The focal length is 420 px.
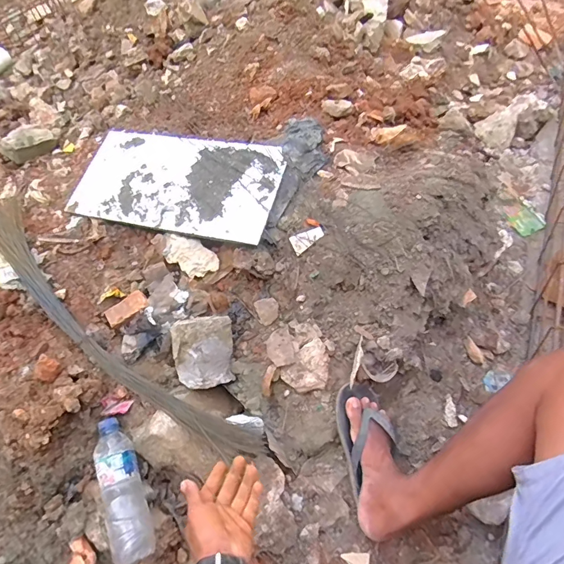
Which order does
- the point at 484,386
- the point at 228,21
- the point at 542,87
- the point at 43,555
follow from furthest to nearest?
the point at 542,87, the point at 228,21, the point at 484,386, the point at 43,555

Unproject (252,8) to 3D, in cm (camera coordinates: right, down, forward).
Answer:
(-9.3, -86.2, 131.8)

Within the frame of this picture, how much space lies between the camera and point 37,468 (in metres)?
0.714

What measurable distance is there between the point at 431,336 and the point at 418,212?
0.314 m

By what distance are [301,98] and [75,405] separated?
33.58 inches

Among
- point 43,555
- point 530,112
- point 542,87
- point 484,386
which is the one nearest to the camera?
point 43,555

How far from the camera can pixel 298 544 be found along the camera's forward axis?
758 millimetres

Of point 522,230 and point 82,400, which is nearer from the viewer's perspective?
point 82,400

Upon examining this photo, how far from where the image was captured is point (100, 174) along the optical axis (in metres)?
1.032

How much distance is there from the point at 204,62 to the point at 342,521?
1.239 metres

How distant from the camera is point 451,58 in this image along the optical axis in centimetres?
183.0

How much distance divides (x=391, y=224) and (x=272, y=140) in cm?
34.9

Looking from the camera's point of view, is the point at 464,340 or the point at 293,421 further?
the point at 464,340

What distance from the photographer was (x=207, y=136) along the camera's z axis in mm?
1045

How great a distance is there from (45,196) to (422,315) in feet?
3.258

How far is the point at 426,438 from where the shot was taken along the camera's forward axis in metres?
0.888

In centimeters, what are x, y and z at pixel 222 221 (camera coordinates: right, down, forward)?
(-12.6, -12.8, 87.8)

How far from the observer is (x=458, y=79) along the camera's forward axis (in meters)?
1.818

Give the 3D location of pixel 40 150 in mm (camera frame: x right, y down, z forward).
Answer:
(-730, -397, 1263)

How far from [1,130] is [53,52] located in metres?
0.429

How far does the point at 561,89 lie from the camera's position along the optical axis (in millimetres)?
1870

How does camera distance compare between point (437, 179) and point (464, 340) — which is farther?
point (464, 340)

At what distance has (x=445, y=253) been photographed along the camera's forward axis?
849 mm
